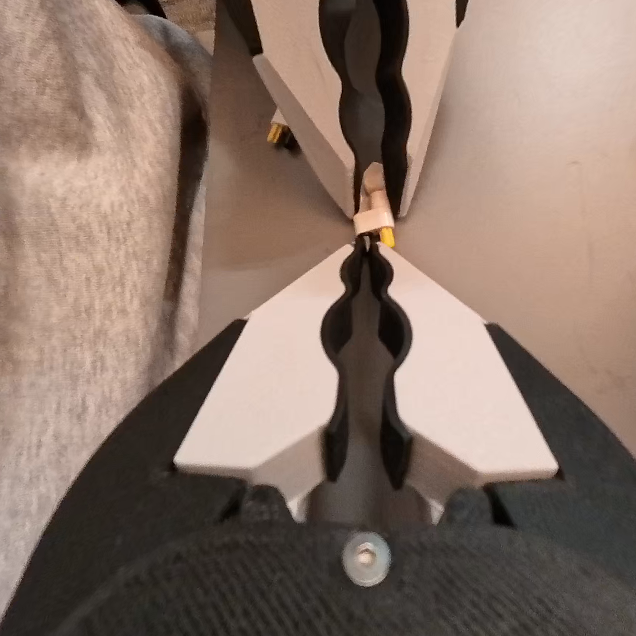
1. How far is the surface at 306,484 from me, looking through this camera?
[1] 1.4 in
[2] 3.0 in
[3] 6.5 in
[2] 3.0 in
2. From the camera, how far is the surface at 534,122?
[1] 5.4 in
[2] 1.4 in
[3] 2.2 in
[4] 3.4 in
[1] 5.4 in
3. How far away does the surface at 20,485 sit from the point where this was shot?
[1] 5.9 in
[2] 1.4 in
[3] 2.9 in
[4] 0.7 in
[1] 5.9 in
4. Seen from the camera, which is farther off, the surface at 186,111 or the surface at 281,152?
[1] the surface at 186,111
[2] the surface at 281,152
[1] the surface at 186,111
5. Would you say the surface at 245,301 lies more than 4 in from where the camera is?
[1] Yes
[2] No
[1] Yes
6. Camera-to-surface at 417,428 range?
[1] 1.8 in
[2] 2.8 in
[2] 2.8 in
